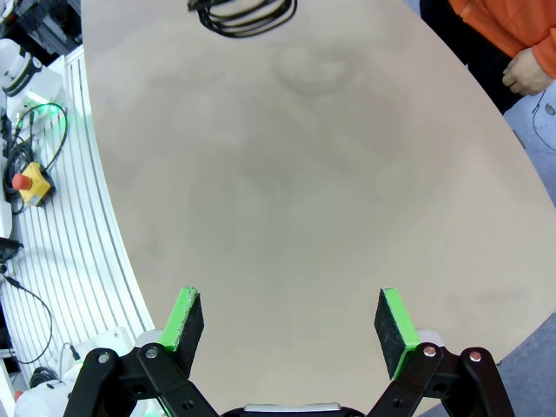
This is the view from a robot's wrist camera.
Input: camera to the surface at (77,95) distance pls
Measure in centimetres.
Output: 68.6
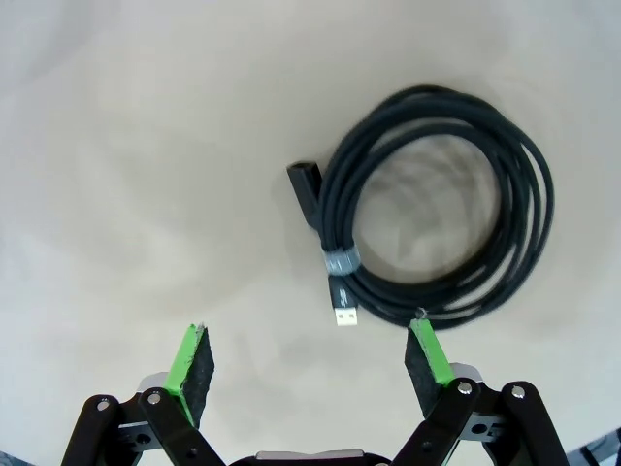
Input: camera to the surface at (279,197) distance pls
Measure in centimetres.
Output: 17.8
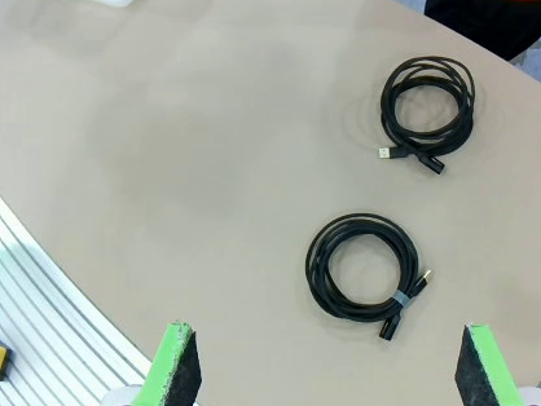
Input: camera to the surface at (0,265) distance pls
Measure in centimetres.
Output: 81.1
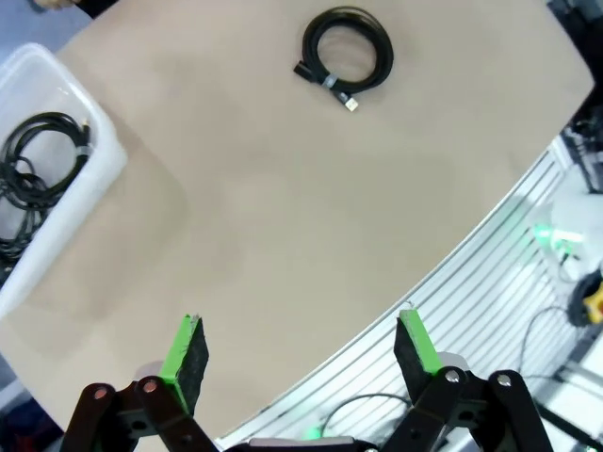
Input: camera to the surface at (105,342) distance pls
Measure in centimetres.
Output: 39.5
